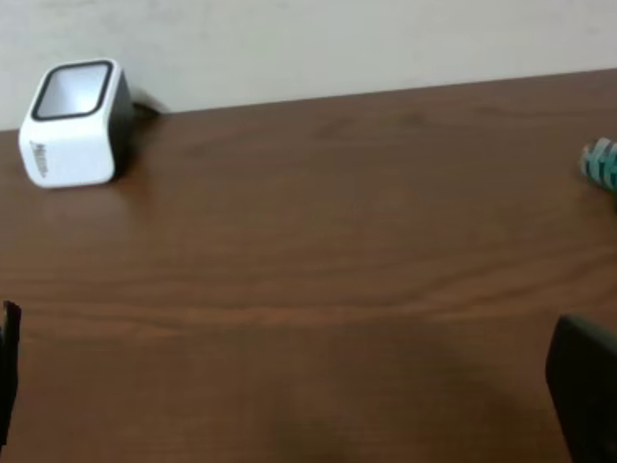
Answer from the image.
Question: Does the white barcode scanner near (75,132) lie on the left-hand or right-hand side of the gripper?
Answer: Hmm, left.

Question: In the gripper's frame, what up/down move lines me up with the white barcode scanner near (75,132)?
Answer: It's 0.087 meters down.

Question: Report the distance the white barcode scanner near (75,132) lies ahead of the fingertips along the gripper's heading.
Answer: About 0.375 meters along the axis.

